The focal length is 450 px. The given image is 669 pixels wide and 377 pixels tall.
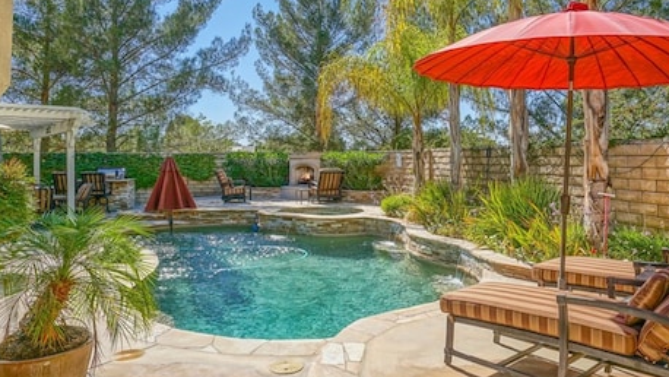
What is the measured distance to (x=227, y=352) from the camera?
3705mm

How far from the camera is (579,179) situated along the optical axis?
6.89 metres

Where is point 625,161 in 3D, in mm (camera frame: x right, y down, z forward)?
(4043, -369, 5777)

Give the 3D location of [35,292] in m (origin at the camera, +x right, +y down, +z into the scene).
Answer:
(-1.51, 0.52, 2.53)

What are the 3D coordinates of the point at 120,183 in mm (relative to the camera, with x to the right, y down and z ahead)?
(-5864, -185, 13264)

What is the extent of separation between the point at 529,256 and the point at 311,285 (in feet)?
10.4

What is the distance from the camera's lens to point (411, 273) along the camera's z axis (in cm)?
734

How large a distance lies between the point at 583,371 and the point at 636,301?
87cm

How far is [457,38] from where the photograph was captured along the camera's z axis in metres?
9.35

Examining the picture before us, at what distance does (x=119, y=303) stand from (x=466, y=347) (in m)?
2.33

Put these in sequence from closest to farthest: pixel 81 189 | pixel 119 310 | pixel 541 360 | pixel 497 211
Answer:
1. pixel 119 310
2. pixel 541 360
3. pixel 497 211
4. pixel 81 189

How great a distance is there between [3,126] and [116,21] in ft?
32.0

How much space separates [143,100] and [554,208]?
17.1 meters

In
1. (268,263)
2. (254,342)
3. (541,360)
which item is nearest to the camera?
(541,360)

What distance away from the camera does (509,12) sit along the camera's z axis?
23.1 ft

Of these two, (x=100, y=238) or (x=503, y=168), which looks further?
(x=503, y=168)

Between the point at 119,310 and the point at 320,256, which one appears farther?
the point at 320,256

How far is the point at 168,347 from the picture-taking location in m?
3.82

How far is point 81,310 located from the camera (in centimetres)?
261

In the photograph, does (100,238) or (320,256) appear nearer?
(100,238)

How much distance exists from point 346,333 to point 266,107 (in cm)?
1992

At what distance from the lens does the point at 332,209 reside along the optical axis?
1282 centimetres

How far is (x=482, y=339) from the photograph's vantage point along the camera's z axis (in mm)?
3478
